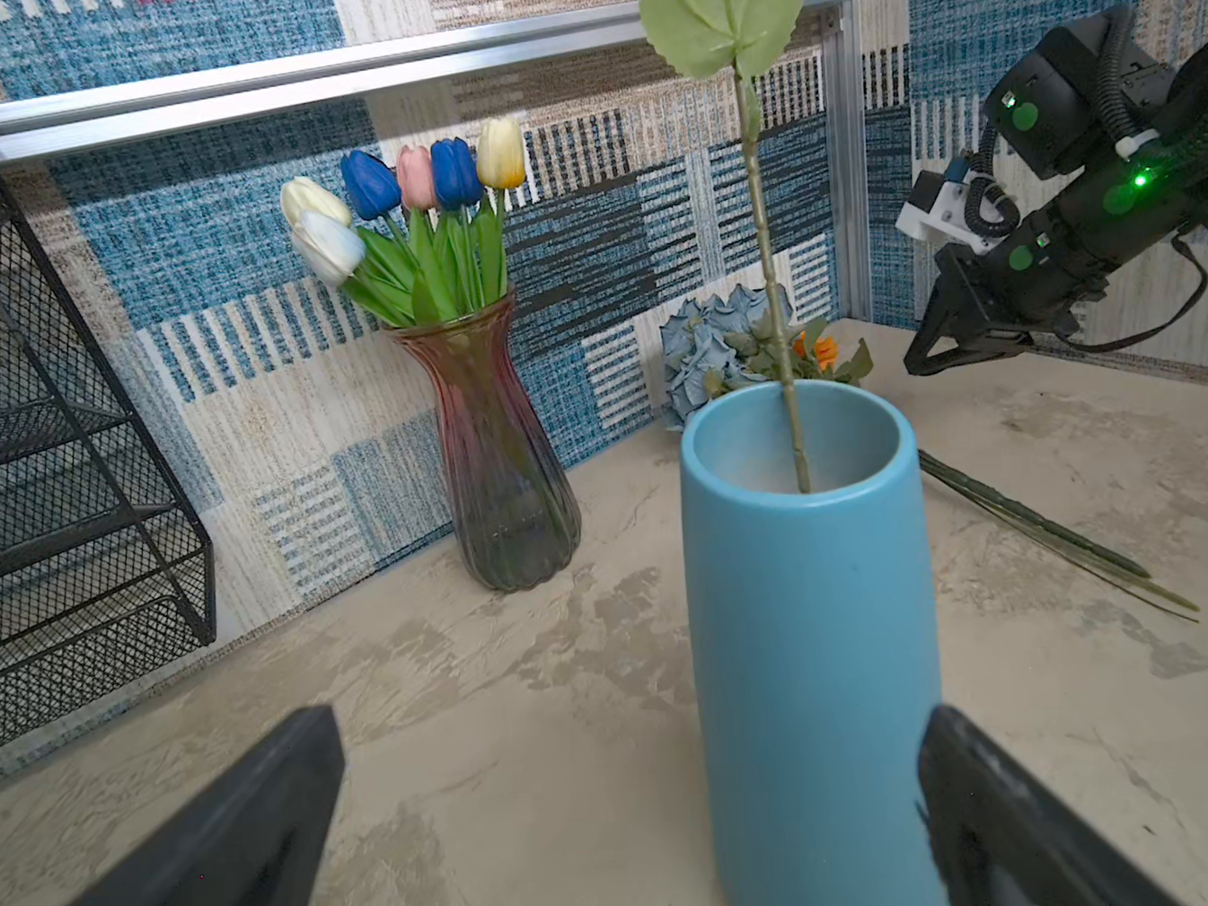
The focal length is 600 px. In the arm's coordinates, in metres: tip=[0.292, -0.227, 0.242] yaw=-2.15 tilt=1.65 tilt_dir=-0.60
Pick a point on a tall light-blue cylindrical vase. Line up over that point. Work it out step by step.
Tall light-blue cylindrical vase: pixel (809, 571)
Spot straight below the gripper: below the image
Gap right in the image ~ 0.045 m
Gap up in the image ~ 0.066 m
Image right, in the arm's axes = (cos(yaw), sin(yaw)) = (cos(-2.15), sin(-2.15)) = (-0.547, -0.837)
Image up, in the arm's axes = (-sin(yaw), cos(yaw)) = (0.837, -0.547)
Move = gap right * image right + gap up * image up = 0.045 * (-0.547, -0.837) + 0.066 * (0.837, -0.547) = (0.031, -0.074) m
Target = tip + move = (0.292, -0.227) + (0.031, -0.074) = (0.323, -0.301) m
Distance to move = sqrt(0.031**2 + (-0.074)**2) = 0.080 m
Lined up before the move (within 0.02 m)? 0.080 >= 0.02, so no
